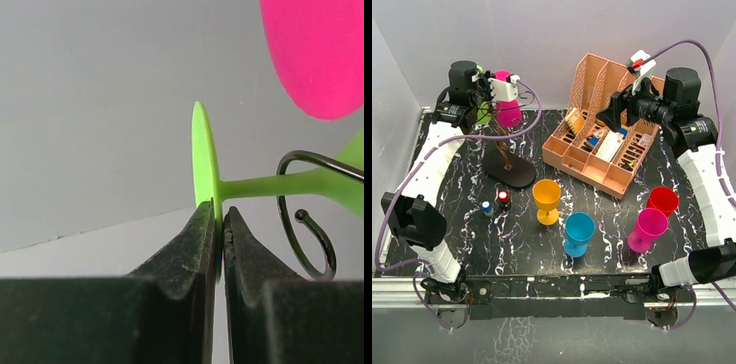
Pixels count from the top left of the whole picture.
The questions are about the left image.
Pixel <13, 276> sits 20.7 in from the camera.
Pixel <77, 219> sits 21.3 in from the camera.
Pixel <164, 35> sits 14.8 in from the camera.
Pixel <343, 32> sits 3.4 in from the camera.
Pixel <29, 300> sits 1.4 in from the camera.
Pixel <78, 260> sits 21.0 in from the camera.
